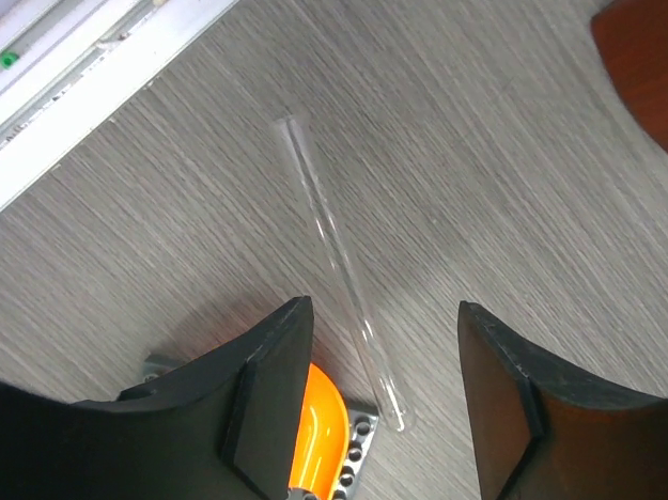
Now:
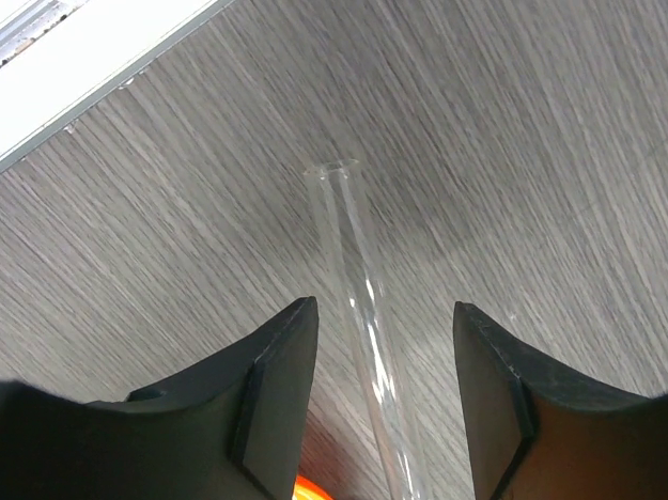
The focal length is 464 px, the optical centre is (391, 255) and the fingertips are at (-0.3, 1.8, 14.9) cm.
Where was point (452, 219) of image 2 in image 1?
[376, 151]
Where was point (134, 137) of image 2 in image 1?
[154, 120]
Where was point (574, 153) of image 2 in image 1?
[450, 95]
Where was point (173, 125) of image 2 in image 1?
[180, 108]
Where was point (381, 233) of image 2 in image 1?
[329, 168]
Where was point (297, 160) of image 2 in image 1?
[264, 122]
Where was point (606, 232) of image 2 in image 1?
[487, 148]
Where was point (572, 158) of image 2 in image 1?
[450, 99]
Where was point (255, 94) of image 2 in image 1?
[232, 82]
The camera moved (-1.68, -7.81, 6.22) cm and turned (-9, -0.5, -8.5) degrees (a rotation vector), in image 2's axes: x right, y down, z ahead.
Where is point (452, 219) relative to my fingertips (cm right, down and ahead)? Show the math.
Same point in image 1: (376, 151)
Lens distortion: small
Without the rotation = (376, 151) rotated by (9, 0.5, 8.5) degrees = (401, 70)
Parallax in y = 70 - 219 = -149 px
Pixels from centre = 70 - 255 = -185 px
Depth = (focal length × move down - pixels from centre × move ahead) / parallax = (464 × (-7.81) - (-185) × 6.22) / (-149) = (-3623.84 - (-1150.7)) / (-149) = -2473.14 / (-149) = 16.6 cm
Right of the camera = (x - centre x) × depth / focal length = (452 - 391) × 16.6 / 464 = 2.2 cm
Down from the camera = (y - centre y) × depth / focal length = (219 - 255) × 16.6 / 464 = -1.3 cm
From the fingertips = (right, down, depth) - fingertips = (2.2, -1.3, 16.6) - (-0.3, 1.8, 14.9) = (2.5, -3.1, 1.7) cm
Would closing now pinch that exact spot? no
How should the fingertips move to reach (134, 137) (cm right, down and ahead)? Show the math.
Same point in image 1: (154, 120)
Lens distortion: small
Without the rotation = (154, 120) rotated by (9, 0.5, 8.5) degrees = (173, 1)
Parallax in y = 1 - 137 = -136 px
Pixels from centre = 1 - 255 = -254 px
Depth = (focal length × move down - pixels from centre × move ahead) / parallax = (464 × (-7.81) - (-254) × 6.22) / (-136) = (-3623.84 - (-1579.88)) / (-136) = -2043.96 / (-136) = 15.0 cm
Right of the camera = (x - centre x) × depth / focal length = (134 - 391) × 15.0 / 464 = -8.3 cm
Down from the camera = (y - centre y) × depth / focal length = (137 - 255) × 15.0 / 464 = -3.8 cm
From the fingertips = (right, down, depth) - fingertips = (-8.3, -3.8, 15.0) - (-0.3, 1.8, 14.9) = (-8.0, -5.6, 0.1) cm
Would closing now pinch that exact spot? no
